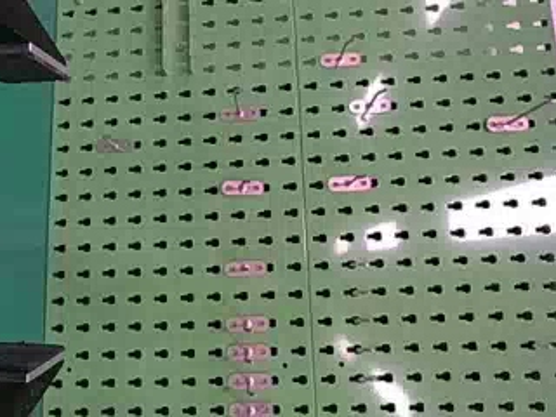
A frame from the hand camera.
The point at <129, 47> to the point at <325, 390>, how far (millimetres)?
Around 765 millimetres.
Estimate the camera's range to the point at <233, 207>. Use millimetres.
Around 708 millimetres.
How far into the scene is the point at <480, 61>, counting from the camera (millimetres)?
Around 763 millimetres.
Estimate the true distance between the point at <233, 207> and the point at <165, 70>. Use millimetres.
Around 311 millimetres.
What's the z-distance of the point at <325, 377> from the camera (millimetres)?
Around 698 millimetres.
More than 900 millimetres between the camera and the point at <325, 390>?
No.
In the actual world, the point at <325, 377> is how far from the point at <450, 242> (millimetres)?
Around 337 millimetres.
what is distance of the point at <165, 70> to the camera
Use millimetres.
Around 736 millimetres.
